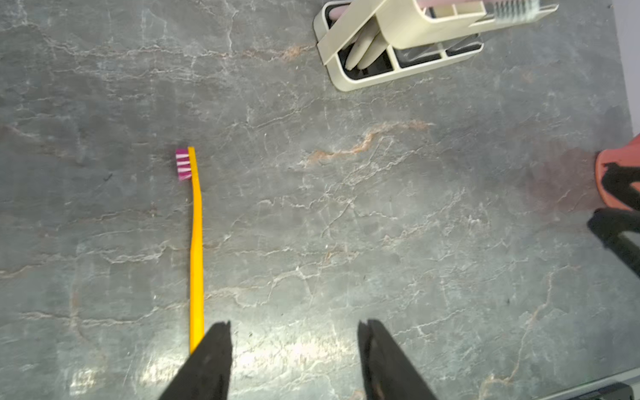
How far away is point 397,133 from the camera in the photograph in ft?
1.061

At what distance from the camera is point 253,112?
0.247 metres

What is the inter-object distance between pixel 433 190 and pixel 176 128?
27.4cm

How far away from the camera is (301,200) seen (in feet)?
0.866

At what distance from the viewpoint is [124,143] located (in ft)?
0.653

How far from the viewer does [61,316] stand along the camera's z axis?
178mm

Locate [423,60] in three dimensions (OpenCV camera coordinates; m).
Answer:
(0.114, -0.146, 0.324)

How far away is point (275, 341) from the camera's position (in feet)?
0.803

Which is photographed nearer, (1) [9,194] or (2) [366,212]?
(1) [9,194]

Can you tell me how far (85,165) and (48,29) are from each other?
3.80 inches

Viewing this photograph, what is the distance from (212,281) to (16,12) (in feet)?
0.751

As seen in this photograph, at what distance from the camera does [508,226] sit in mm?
397

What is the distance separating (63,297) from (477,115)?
0.457 meters

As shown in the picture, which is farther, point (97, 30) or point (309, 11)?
point (309, 11)

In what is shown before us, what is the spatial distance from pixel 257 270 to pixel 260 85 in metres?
0.153

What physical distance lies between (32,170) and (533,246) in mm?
536

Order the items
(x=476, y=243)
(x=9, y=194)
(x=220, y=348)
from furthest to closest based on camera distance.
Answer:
(x=476, y=243), (x=9, y=194), (x=220, y=348)

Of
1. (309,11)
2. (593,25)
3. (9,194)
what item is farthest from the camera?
(593,25)

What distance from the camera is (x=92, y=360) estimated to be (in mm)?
185

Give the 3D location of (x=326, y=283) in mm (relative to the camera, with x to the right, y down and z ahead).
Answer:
(5, 70, 270)

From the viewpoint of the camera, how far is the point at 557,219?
0.449 metres

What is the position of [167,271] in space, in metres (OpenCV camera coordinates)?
(-0.115, 0.050, 0.209)

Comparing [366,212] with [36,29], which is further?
[366,212]
